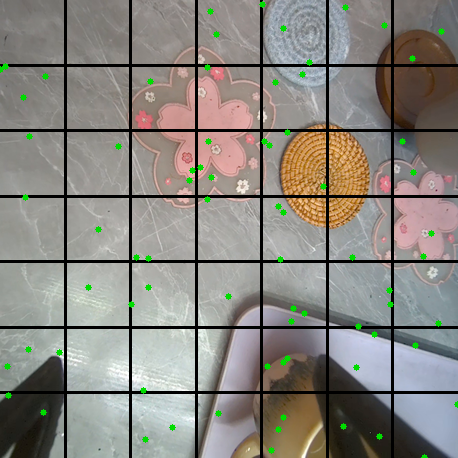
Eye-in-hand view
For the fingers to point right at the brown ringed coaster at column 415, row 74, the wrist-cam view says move up.
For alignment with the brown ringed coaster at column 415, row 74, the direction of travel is right.
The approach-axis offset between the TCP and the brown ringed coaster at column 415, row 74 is 28.5 cm.
